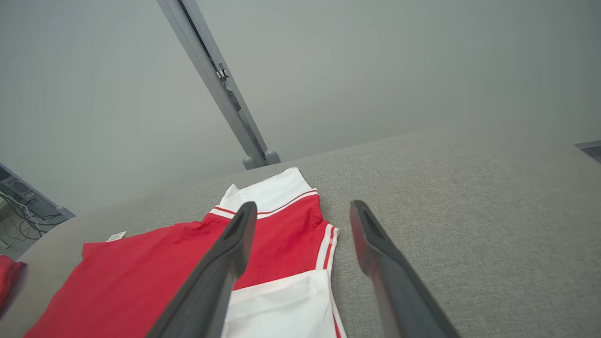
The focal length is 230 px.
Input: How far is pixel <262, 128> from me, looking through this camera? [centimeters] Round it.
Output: 66 centimeters.
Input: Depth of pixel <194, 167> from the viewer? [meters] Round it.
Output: Maybe 0.77 meters.
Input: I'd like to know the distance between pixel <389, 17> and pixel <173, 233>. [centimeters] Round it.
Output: They're about 56 centimeters apart.
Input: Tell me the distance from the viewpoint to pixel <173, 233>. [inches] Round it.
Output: About 13 inches.
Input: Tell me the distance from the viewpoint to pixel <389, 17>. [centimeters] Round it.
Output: 46 centimeters from the camera.
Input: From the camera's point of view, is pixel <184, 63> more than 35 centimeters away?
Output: Yes
